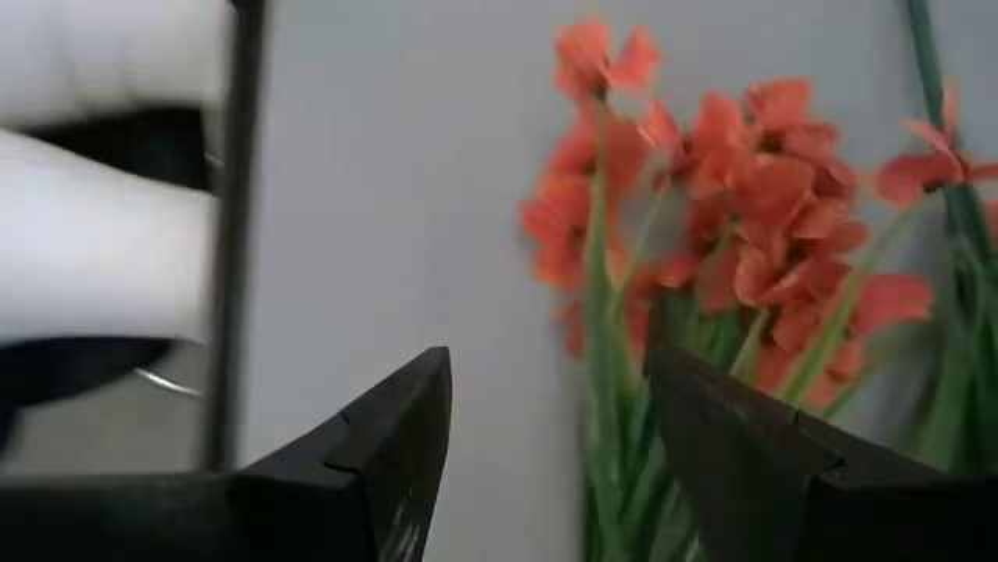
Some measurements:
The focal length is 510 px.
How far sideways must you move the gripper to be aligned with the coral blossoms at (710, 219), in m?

Roughly 0.053 metres to the right for the coral blossoms at (710, 219).

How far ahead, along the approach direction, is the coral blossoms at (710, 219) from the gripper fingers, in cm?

5.8 centimetres more.

